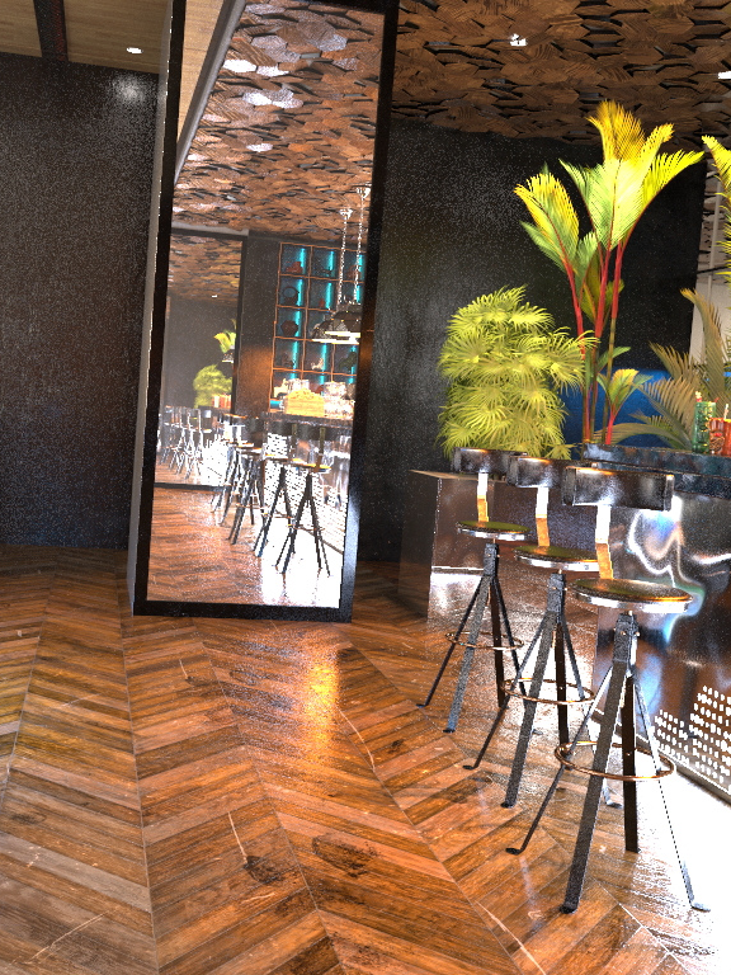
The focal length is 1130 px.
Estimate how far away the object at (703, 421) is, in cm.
440.8
